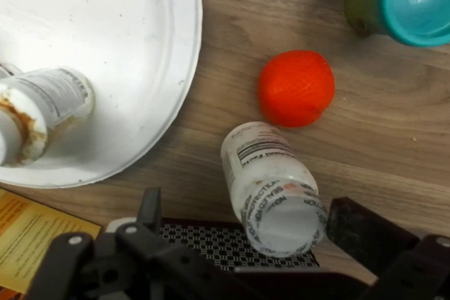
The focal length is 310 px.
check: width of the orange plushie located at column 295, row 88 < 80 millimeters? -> yes
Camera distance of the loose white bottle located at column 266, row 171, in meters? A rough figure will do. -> 0.15 meters
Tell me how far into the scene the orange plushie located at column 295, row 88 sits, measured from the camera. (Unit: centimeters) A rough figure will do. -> 17 centimeters
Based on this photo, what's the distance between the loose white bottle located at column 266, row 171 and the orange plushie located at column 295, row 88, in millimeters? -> 51 millimeters
